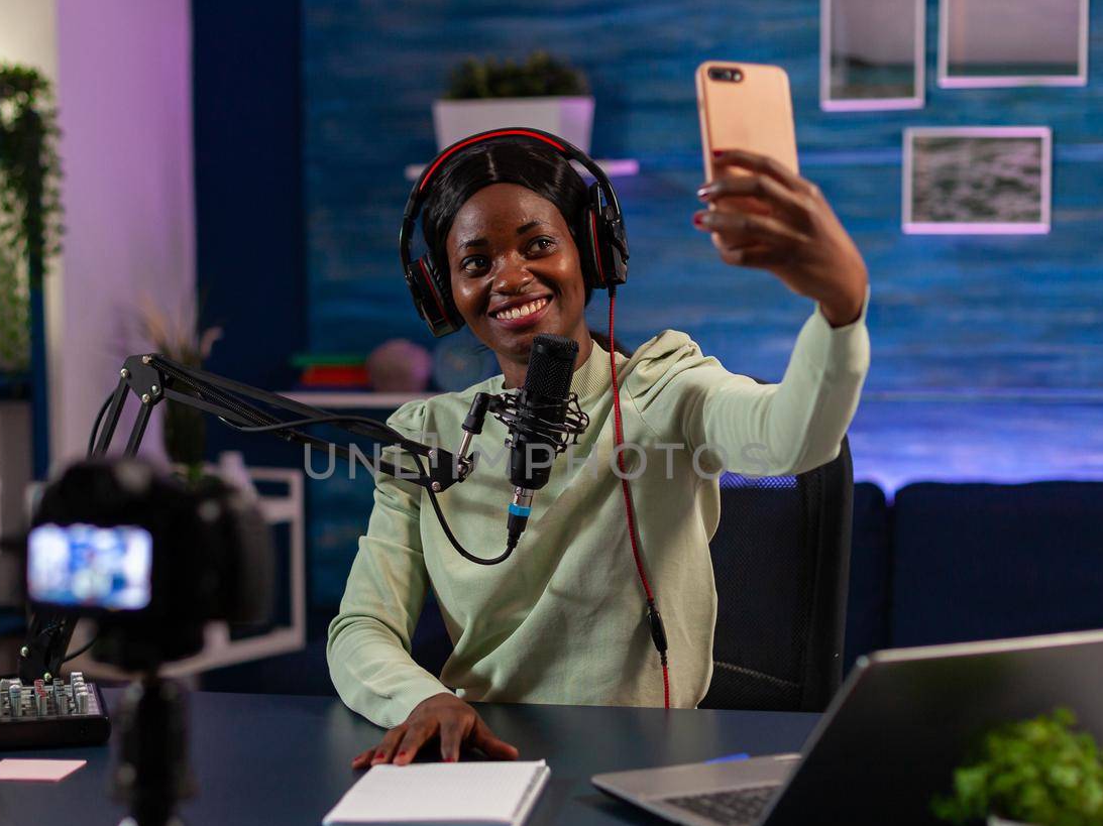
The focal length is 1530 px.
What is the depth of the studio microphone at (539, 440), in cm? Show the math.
Edge pixels: (567, 338), (510, 548)
True span across the line of sight ≈ 19.2 cm
Apparent span = √((567 - 510)² + (548 - 338)²) = 218 px
Depth = focal length · true span / apparent span = 1530 · 19.2 / 218 = 134.8 cm
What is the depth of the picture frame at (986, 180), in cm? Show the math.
Edge pixels: (901, 178), (1052, 178)
True span across the line of sight ≈ 36.9 cm
Apparent span = 1052 - 901 = 151 px
Depth = focal length · true span / apparent span = 1530 · 36.9 / 151 = 373.9 cm
